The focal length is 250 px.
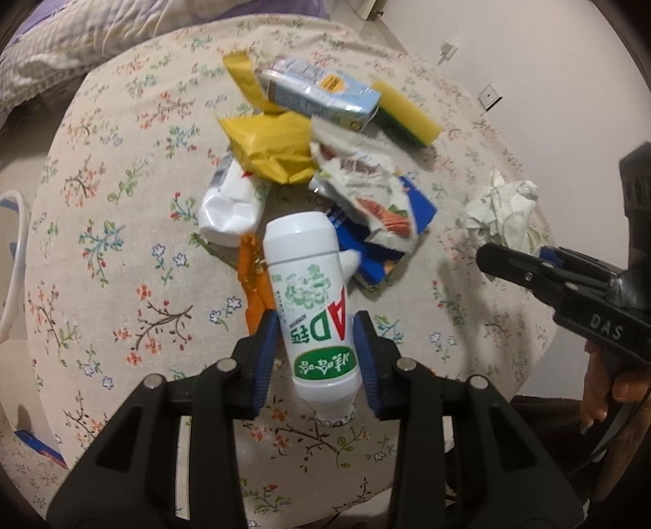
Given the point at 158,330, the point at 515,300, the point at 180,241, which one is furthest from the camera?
the point at 515,300

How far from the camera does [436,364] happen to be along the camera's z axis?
169 mm

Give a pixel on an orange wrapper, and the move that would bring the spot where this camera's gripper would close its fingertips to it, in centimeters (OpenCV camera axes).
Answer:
(254, 285), offset (-3.5, -1.8, 1.1)

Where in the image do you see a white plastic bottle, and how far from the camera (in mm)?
(313, 300), 107 mm

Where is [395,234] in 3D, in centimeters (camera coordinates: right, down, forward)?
(4.9, -1.3, 14.8)

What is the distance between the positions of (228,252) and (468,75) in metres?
1.067

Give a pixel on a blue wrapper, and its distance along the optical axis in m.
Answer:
(415, 208), 0.177 m

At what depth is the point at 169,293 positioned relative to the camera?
0.454 feet

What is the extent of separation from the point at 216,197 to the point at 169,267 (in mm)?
57

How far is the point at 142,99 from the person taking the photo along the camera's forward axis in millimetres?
177

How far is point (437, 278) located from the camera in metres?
0.195

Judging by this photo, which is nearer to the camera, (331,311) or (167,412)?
(167,412)

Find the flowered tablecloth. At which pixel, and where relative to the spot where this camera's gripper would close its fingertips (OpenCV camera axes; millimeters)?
[121, 244], offset (-136, -43, 7)

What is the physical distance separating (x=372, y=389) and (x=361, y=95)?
0.743ft

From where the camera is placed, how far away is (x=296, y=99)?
193 mm

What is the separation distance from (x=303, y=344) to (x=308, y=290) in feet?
0.082

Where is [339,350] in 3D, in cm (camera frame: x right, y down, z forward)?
(1.1, 4.3, 10.8)

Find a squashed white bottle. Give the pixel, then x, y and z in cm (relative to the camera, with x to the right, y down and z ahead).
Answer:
(230, 204), at (-4.9, -3.0, 13.7)

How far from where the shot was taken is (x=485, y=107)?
1.953ft

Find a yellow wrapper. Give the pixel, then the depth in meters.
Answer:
(270,146), 0.141 meters

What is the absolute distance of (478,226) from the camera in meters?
0.128

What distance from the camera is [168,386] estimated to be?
0.219 ft

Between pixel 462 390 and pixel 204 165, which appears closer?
pixel 462 390
